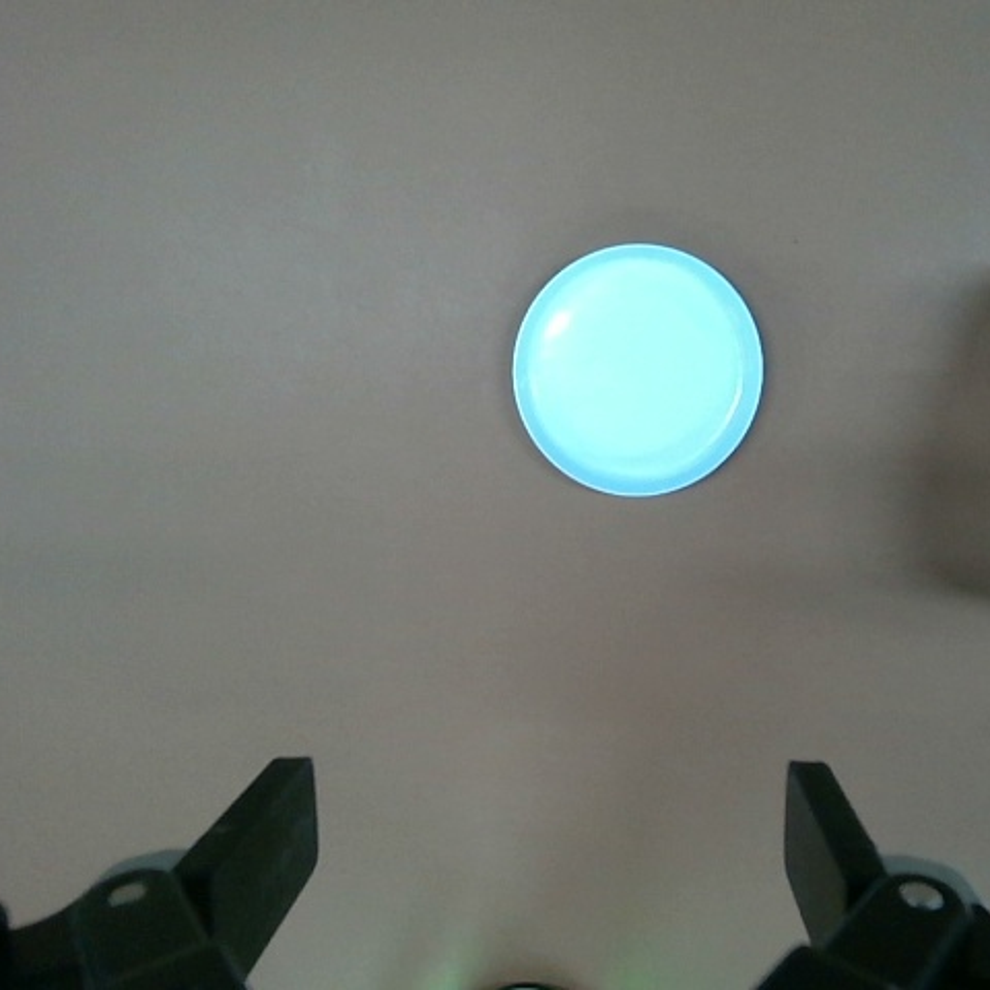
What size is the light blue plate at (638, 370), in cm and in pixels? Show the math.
Physical size: about 18.5 cm
Opposite edges: (638, 246), (638, 496)
Apparent size = 496 - 246 = 250 px
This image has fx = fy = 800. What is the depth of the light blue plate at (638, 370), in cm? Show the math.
Distance = focal length * physical size / apparent size = 800 * 18.5 / 250 = 59.2 cm
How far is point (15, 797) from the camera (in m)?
0.704
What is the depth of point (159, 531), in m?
0.654
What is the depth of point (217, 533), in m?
0.652
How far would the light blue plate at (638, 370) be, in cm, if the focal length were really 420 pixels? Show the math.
Distance = focal length * physical size / apparent size = 420 * 18.5 / 250 = 31.1 cm
